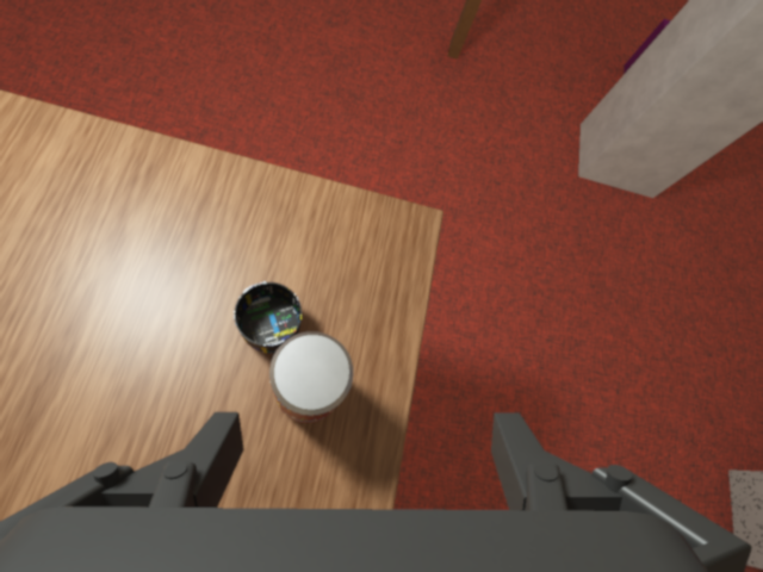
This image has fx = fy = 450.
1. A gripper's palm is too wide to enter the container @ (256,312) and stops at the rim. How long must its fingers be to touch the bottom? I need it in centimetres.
4 centimeters
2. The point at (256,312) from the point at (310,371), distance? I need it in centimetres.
15 centimeters
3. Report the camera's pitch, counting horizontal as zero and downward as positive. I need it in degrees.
68°
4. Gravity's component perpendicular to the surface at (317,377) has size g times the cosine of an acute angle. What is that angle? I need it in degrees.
0°
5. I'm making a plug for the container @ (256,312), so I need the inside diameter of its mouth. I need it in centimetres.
6 centimeters
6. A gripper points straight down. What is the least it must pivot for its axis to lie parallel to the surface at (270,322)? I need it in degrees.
90°
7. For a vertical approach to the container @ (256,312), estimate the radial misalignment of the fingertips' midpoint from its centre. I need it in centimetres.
13 centimeters
